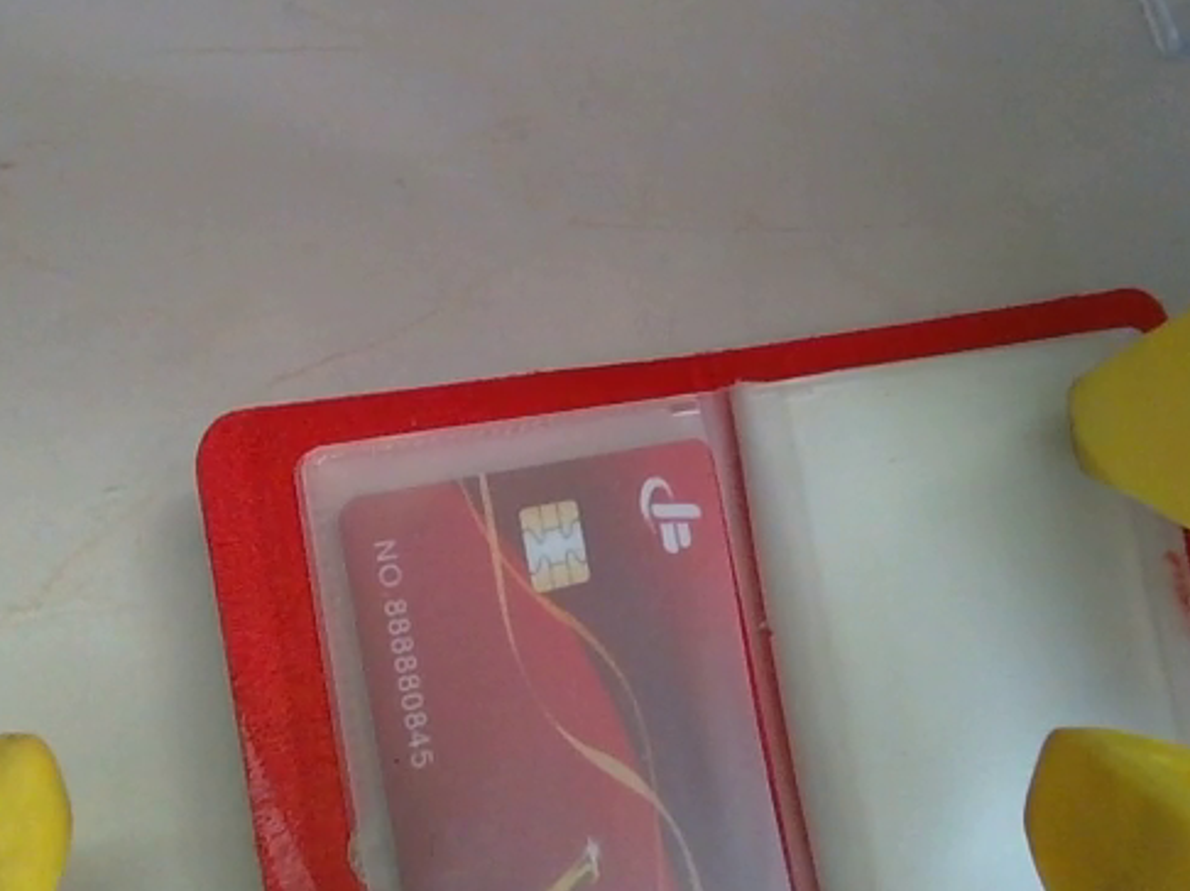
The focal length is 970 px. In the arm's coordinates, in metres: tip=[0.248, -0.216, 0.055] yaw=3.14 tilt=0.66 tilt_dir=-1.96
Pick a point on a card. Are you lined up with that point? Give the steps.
Card: at (588, 831)
Spot straight below the gripper: (483, 739)
Gap right in the image ≈ 0.014 m
Gap up in the image ≈ -0.012 m
Image right, in the arm's axes = (cos(yaw), sin(yaw)) = (cos(3.14), sin(3.14)) = (-1.000, 0.002)
Image up, in the arm's axes = (-sin(yaw), cos(yaw)) = (-0.002, -1.000)
Move = gap right × image right + gap up × image up = 0.014 × (-1.000, 0.002) + (-0.012) × (-0.002, -1.000) = (-0.014, 0.012) m
Goal = tip + move = (0.248, -0.216) + (-0.014, 0.012) = (0.234, -0.204) m
Distance to move = √((-0.014)² + 0.012²) = 0.018 m
Lined up (within 0.02 m)? 0.018 < 0.02, so yes
